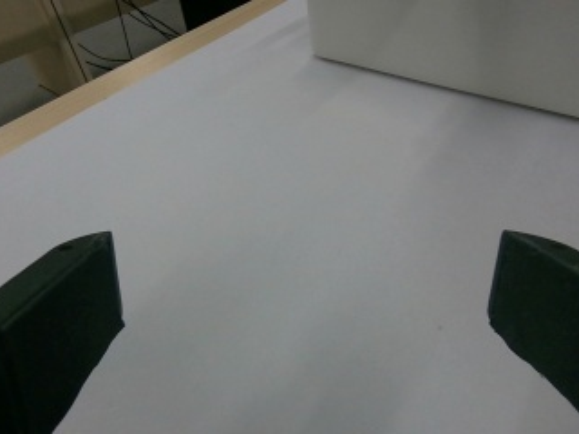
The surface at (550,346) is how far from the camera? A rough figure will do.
3 inches.
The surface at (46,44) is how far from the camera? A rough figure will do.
56 inches.
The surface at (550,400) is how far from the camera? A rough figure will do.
7 inches.
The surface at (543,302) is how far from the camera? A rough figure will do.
3 inches.
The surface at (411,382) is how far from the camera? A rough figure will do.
7 inches.
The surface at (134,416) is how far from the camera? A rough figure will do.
7 inches.
